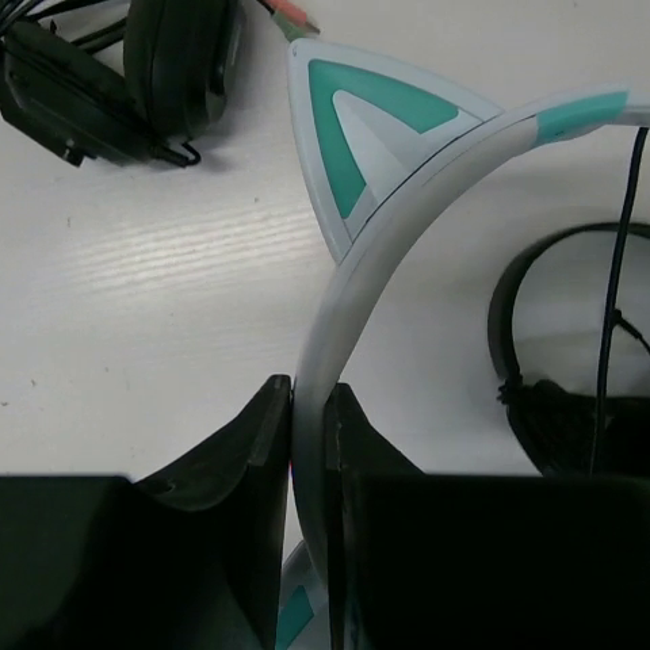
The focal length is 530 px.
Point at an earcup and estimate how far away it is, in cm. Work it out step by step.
Position in the image: (175, 44)
Opposite edges: (125, 69), (225, 69)
Size in the image = 225 - 125 = 100 px
Real size ≈ 4.9 cm
Distance from the camera = focal length * real size / size in the image = 530 * 4.9 / 100 = 26.0 cm
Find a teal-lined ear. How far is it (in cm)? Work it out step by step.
Position in the image: (374, 115)
Opposite edges: (291, 47), (409, 175)
Size in the image = sqrt((409 - 291)^2 + (175 - 47)^2) = 174 px
Real size ≈ 4.1 cm
Distance from the camera = focal length * real size / size in the image = 530 * 4.1 / 174 = 12.5 cm
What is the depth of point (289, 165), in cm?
32.4
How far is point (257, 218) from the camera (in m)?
0.33
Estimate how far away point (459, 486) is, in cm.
3.4
